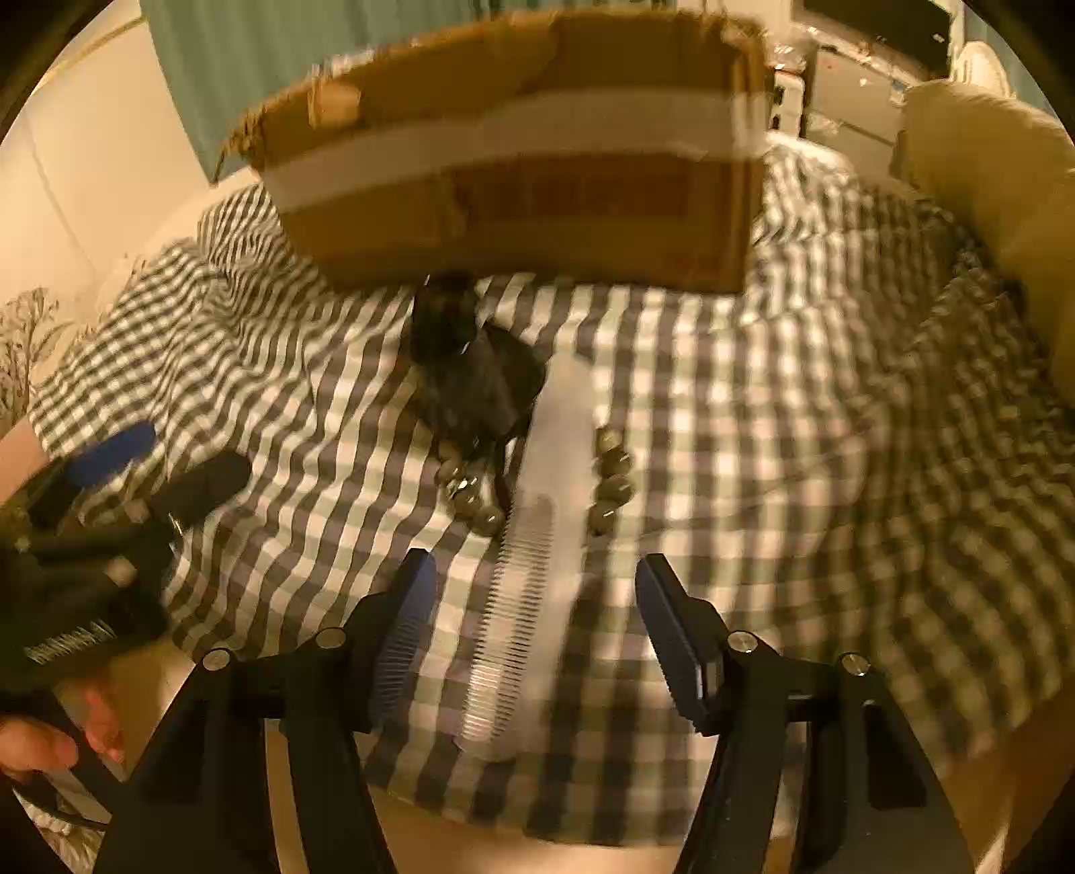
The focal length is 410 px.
Query: Could you tell me the width of the white comb seen at <539, 565>?
a) 0.121 m
b) 0.014 m
c) 0.060 m
d) 0.029 m
Result: d)
Query: The white comb seen at <539, 565> from the cardboard box seen at <588, 144>, distance?
a) 0.361 m
b) 0.772 m
c) 0.169 m
Result: c)
